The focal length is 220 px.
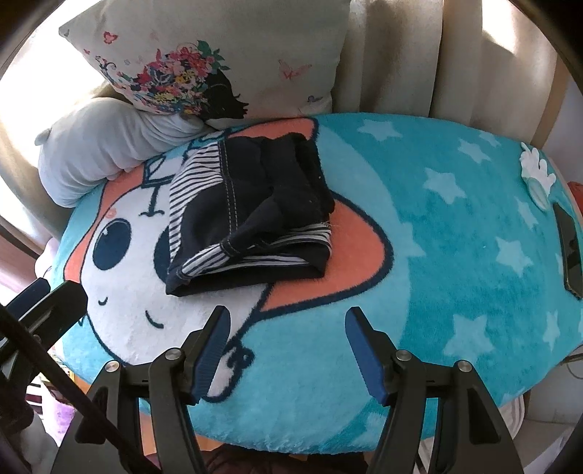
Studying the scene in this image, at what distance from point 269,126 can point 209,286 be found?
243mm

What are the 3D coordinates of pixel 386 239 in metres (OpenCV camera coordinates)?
(0.094, -0.010, 0.201)

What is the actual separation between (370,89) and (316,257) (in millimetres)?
293

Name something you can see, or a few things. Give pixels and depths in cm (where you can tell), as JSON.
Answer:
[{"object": "dark phone", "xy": [570, 252]}, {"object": "blanket", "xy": [456, 237], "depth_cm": 18.7}]

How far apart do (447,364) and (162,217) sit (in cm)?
36.2

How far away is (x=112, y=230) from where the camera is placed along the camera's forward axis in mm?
279

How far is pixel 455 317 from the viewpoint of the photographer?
0.155 meters

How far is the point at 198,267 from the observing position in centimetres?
16.4

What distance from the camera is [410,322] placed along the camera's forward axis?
0.164 m

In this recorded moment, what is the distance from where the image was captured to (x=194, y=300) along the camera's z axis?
8.03 inches

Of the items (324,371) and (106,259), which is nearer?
(324,371)

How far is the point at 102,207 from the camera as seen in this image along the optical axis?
1.038 ft

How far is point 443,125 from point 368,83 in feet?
0.458

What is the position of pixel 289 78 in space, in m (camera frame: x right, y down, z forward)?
(0.001, -0.211, 0.217)

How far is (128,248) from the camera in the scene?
0.255 metres

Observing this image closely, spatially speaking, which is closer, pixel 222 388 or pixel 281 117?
pixel 222 388

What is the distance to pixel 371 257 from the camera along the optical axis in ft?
0.642

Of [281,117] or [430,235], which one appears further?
[281,117]
